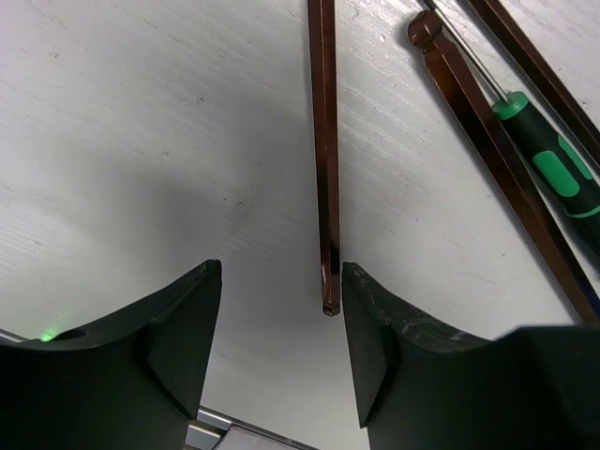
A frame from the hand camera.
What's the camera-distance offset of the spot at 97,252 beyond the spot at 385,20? 5.3 cm
